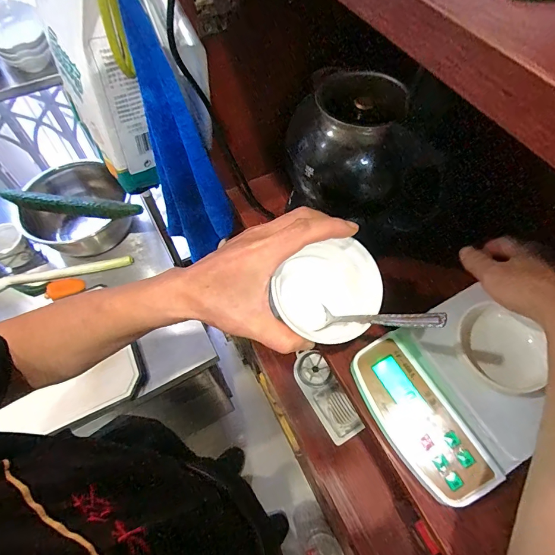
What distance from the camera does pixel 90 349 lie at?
350mm

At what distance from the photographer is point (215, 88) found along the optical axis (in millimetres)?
385

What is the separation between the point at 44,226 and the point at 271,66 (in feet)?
2.633

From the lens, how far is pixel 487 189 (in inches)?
14.24

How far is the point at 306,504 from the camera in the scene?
1284 mm

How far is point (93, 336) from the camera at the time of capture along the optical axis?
1.089 ft

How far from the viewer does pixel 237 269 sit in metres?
0.278

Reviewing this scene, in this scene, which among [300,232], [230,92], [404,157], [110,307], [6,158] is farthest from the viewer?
[6,158]

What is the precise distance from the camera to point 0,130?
3.361ft

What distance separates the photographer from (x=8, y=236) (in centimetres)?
84.0

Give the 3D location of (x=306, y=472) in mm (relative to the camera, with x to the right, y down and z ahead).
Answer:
(98, 652, 1181)

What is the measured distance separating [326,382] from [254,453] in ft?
2.866

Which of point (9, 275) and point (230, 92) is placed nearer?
point (230, 92)

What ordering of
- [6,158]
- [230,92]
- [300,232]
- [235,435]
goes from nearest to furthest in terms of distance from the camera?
[300,232] < [230,92] < [6,158] < [235,435]

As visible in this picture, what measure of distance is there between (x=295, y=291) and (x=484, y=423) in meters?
0.223

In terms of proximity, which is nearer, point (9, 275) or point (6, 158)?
point (9, 275)

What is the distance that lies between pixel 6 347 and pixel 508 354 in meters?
0.493

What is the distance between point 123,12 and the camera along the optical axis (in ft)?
0.999

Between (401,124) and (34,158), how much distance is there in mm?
1238

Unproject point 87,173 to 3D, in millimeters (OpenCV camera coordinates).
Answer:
(-520, -285, 967)

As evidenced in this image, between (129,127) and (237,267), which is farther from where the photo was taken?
(129,127)

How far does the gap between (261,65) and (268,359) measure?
1120mm

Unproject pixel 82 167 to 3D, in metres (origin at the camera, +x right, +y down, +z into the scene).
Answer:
(-0.529, -0.299, 0.958)
